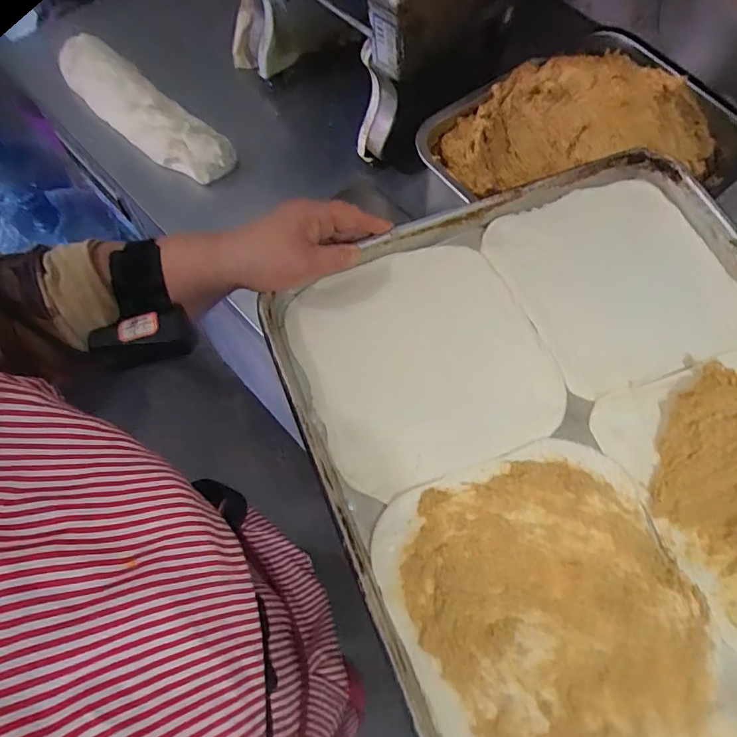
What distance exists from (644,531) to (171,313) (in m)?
0.369

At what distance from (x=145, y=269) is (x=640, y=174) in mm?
448

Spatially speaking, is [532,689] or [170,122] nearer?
[532,689]

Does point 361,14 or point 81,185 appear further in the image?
point 81,185

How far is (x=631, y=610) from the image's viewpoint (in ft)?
1.132

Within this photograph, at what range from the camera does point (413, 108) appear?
654 mm

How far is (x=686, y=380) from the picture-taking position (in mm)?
409

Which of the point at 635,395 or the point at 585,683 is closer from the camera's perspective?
the point at 585,683

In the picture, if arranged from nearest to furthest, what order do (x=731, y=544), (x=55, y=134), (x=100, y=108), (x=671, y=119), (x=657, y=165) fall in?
(x=731, y=544) → (x=657, y=165) → (x=671, y=119) → (x=100, y=108) → (x=55, y=134)

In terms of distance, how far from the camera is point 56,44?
75.2 cm

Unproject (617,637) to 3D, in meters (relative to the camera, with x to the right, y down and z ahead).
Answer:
(0.164, 0.177, 0.340)

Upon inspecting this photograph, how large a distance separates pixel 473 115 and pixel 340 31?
0.905 feet

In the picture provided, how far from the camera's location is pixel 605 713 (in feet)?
1.059

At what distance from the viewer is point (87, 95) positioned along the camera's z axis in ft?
2.457

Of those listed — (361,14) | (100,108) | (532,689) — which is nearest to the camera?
(532,689)

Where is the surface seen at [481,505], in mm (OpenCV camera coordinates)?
(81, 99, 370)

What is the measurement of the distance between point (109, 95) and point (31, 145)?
1.886 feet

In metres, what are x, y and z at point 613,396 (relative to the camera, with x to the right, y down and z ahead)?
(0.191, 0.022, 0.402)

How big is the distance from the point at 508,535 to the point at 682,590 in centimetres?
11.8

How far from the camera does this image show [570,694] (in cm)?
32.6

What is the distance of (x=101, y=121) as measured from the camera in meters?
0.763

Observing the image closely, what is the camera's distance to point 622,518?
36.6cm

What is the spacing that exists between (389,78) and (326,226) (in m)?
0.305
